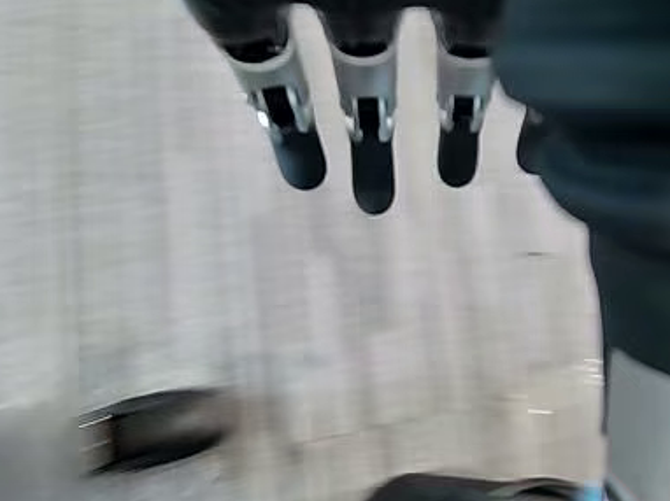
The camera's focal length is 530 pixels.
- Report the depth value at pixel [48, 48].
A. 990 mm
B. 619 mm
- B
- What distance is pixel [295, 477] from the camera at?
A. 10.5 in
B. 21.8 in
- B
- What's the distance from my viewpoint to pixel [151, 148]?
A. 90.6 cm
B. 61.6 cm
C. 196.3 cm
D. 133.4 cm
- B
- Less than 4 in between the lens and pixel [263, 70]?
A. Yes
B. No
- B
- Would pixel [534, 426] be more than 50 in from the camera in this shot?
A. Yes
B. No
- B
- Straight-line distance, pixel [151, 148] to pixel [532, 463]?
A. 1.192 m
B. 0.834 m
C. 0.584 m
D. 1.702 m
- C
